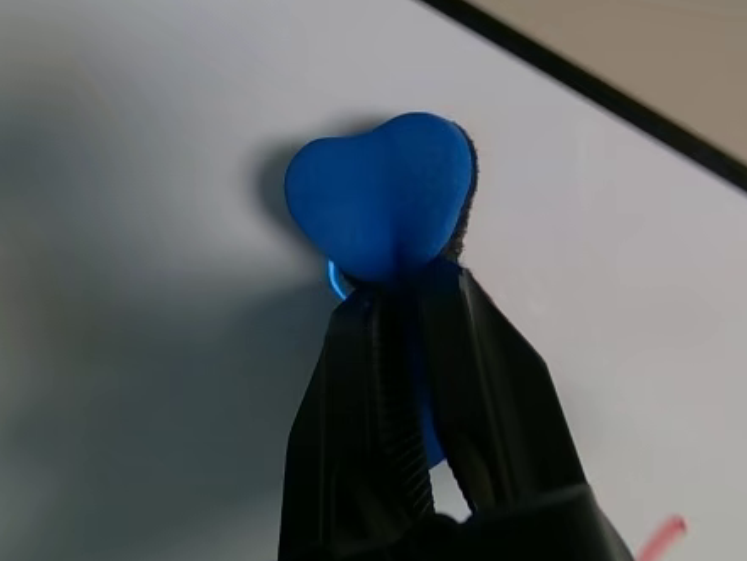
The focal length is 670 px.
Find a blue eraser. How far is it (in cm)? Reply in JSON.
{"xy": [375, 190], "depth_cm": 13.5}
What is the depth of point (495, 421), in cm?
8.5
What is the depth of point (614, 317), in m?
0.176
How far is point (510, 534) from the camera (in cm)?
6.4
